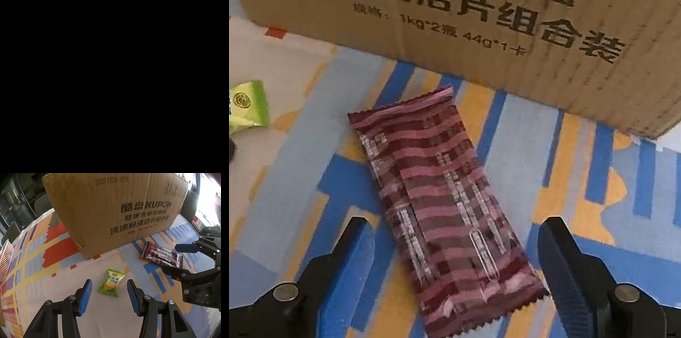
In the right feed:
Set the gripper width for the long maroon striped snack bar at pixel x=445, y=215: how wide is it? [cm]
4.1 centimeters
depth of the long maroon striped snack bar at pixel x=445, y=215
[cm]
12.7 centimeters
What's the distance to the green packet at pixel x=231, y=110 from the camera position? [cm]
13.8 centimeters
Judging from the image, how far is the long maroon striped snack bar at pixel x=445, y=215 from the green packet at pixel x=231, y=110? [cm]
10.8 centimeters
